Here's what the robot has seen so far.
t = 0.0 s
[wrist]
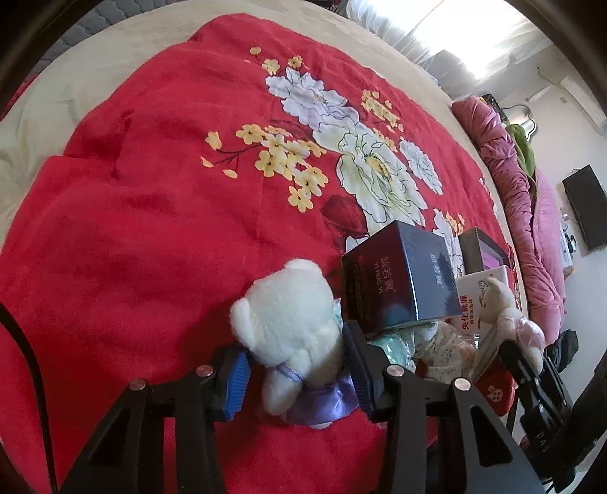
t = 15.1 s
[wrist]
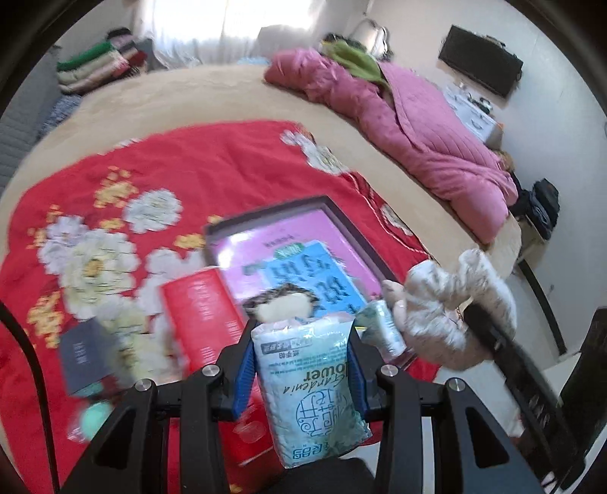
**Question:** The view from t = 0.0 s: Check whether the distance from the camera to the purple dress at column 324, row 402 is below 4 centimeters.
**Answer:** No.

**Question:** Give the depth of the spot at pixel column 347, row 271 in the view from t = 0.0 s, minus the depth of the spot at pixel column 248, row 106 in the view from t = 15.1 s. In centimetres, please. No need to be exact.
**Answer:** -47 centimeters.

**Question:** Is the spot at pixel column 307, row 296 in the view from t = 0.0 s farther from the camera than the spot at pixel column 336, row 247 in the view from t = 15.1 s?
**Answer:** No.

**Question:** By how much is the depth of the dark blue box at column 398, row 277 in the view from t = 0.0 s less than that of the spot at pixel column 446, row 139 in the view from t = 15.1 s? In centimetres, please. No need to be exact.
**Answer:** 43 centimeters.

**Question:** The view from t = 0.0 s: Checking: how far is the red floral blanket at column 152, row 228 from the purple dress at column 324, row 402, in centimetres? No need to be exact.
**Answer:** Roughly 14 centimeters.

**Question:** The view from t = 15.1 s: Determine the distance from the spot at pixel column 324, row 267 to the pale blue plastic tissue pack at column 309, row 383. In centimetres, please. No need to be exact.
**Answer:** Roughly 27 centimeters.

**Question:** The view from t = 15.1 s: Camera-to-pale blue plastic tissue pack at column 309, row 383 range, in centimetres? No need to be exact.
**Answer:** Roughly 9 centimeters.

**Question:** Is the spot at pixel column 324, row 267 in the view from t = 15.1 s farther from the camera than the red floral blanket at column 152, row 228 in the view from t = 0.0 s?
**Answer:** Yes.

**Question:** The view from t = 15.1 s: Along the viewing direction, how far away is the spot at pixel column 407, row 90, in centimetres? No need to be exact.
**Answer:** Roughly 68 centimeters.

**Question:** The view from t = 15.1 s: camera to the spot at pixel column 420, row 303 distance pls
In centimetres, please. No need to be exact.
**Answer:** Roughly 16 centimeters.

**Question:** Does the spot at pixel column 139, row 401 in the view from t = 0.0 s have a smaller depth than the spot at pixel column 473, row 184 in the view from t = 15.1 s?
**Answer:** Yes.

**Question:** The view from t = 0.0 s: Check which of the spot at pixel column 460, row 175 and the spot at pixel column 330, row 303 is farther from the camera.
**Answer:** The spot at pixel column 460, row 175.

